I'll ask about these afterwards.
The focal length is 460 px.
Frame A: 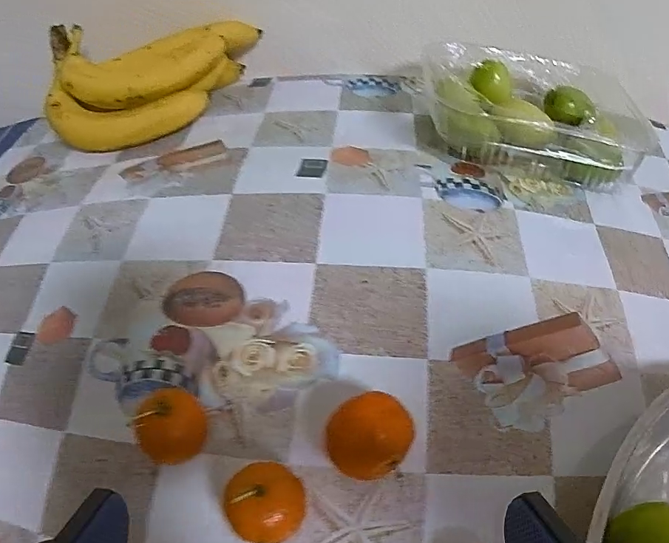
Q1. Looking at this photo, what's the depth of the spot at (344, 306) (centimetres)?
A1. about 25.6 centimeters

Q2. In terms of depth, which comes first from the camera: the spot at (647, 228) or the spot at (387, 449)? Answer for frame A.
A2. the spot at (387, 449)

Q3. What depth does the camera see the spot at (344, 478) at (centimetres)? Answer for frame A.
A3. about 19.6 centimeters

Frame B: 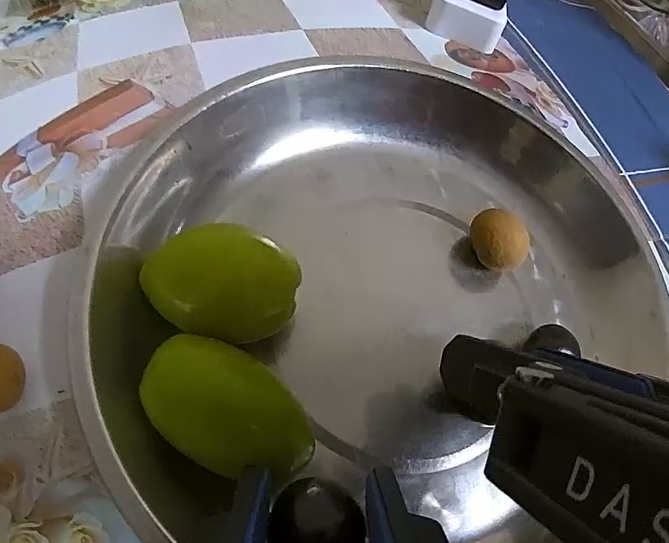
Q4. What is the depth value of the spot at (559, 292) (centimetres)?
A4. about 19.0 centimeters

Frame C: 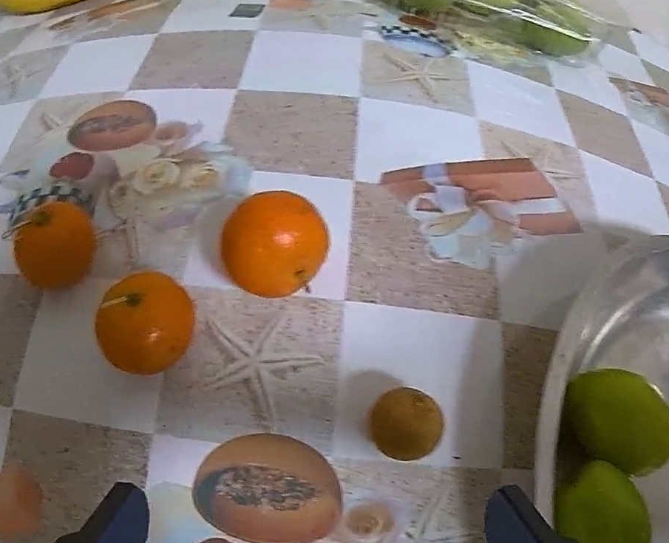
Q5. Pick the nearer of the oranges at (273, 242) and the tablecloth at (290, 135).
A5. the oranges

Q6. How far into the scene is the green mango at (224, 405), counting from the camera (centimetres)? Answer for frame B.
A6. about 11.9 centimeters

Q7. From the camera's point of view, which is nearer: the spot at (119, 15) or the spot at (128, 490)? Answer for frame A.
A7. the spot at (128, 490)

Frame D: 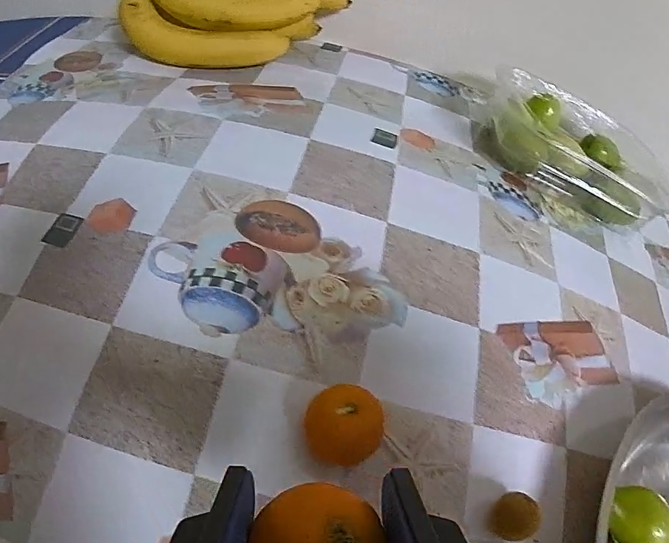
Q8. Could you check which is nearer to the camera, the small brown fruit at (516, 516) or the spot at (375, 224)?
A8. the small brown fruit at (516, 516)

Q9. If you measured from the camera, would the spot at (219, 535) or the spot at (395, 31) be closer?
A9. the spot at (219, 535)

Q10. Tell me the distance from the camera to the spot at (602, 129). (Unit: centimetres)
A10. about 41.2 centimeters

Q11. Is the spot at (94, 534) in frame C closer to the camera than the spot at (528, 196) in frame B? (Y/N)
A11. Y

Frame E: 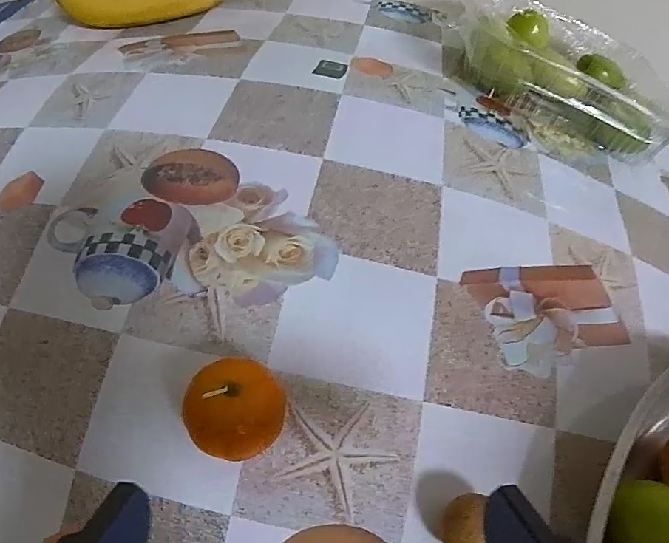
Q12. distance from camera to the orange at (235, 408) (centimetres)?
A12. about 14.1 centimeters

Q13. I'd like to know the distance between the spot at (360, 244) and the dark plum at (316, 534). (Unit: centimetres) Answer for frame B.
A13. about 11.5 centimeters

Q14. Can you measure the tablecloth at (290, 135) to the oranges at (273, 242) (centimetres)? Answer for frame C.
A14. about 9.0 centimeters

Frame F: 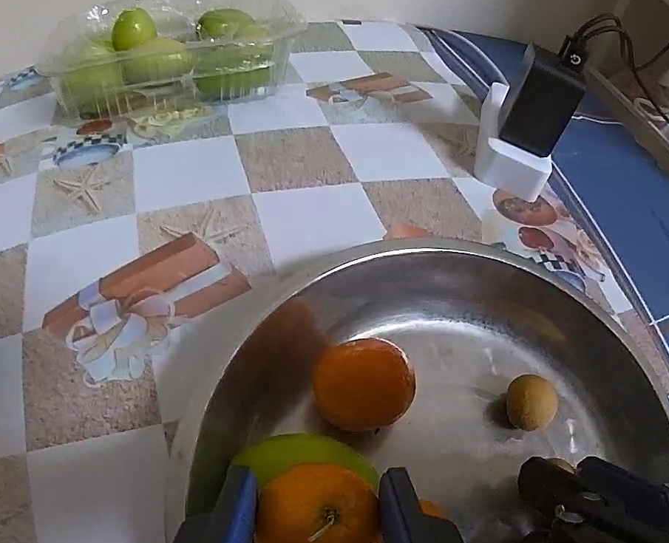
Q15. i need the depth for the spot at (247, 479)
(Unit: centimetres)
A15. about 9.9 centimeters

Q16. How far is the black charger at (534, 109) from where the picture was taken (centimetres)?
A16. about 25.7 centimeters

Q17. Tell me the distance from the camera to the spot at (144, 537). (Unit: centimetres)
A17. about 14.2 centimeters

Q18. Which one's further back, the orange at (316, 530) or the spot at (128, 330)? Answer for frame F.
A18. the spot at (128, 330)

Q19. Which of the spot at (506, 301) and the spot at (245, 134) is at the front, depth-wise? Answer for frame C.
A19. the spot at (506, 301)

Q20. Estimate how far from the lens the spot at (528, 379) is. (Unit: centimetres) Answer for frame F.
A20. about 18.8 centimeters

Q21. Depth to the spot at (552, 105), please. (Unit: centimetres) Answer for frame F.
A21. about 24.9 centimeters

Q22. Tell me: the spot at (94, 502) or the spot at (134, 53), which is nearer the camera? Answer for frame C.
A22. the spot at (94, 502)

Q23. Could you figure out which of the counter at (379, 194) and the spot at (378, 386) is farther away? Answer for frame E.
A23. the counter at (379, 194)

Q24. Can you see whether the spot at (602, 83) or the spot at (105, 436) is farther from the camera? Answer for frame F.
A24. the spot at (602, 83)

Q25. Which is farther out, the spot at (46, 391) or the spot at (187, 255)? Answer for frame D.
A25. the spot at (187, 255)

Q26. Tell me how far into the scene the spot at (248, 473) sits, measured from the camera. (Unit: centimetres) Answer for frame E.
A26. about 15.5 centimeters

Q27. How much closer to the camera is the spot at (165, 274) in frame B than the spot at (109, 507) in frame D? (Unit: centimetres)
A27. 2.5 centimeters

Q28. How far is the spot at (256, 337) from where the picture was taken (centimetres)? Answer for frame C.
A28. about 16.9 centimeters

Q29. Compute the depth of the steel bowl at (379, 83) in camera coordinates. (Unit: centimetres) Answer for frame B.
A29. about 19.6 centimeters

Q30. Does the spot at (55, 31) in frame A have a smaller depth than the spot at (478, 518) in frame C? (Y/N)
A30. N

